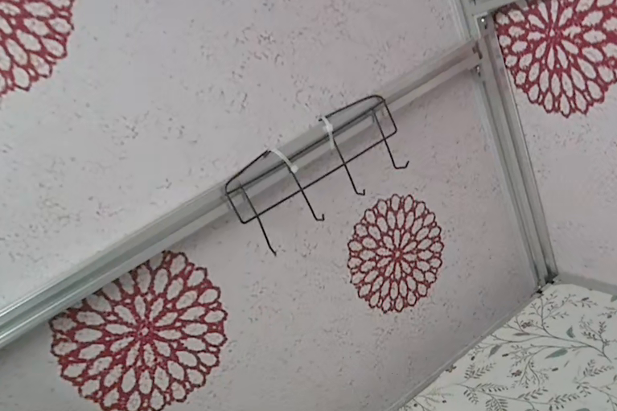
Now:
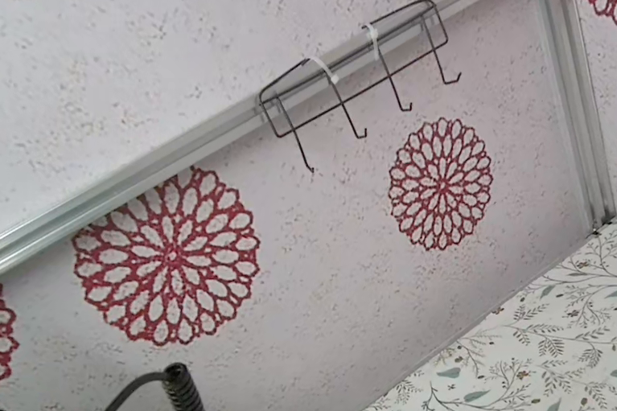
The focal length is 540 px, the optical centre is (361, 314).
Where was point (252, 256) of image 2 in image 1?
[220, 328]
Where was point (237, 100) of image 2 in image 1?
[205, 188]
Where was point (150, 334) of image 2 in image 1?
[123, 404]
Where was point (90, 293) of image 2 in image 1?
[66, 370]
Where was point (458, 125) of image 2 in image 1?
[409, 200]
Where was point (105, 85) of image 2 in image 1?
[81, 181]
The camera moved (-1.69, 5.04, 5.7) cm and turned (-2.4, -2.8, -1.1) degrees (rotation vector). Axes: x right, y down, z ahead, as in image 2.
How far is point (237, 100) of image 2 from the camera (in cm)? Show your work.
Same point in image 1: (205, 188)
Lens distortion: small, but non-square pixels can throw off triangulation
Depth by eye ≈ 61.8 cm
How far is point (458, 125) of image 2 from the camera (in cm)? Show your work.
Same point in image 1: (409, 200)
Lens distortion: small, but non-square pixels can throw off triangulation
Depth by eye ≈ 74.0 cm
